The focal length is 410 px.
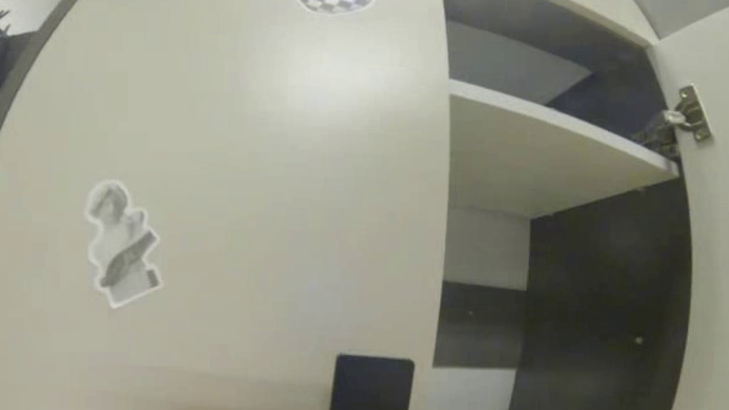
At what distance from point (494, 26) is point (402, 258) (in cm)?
32.0

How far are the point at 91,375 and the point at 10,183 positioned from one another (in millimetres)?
125

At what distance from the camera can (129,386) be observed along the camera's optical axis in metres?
0.138

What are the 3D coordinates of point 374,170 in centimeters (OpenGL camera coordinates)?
(0.5, 1.9, -19.3)

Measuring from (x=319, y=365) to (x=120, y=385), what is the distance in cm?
9.4

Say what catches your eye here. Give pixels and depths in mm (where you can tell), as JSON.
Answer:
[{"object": "metal hinge", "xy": [678, 123]}, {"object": "dark side panel", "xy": [590, 356], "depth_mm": 346}, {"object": "figure sticker", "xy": [123, 244], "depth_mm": 157}, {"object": "white shelf", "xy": [539, 164], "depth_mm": 349}]

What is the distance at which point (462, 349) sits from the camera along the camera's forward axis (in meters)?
0.468

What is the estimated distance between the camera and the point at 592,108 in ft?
1.325

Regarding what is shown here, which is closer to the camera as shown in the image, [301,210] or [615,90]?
[301,210]

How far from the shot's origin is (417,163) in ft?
0.654

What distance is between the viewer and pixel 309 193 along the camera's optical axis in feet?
0.598

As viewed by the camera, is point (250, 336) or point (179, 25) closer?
point (250, 336)

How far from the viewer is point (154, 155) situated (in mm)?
172

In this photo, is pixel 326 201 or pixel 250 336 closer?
pixel 250 336

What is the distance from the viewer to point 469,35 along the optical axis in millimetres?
383

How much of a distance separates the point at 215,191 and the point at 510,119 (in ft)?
0.709

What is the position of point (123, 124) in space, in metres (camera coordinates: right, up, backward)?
(-0.119, 0.053, -0.174)

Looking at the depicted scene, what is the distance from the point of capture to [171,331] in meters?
0.150
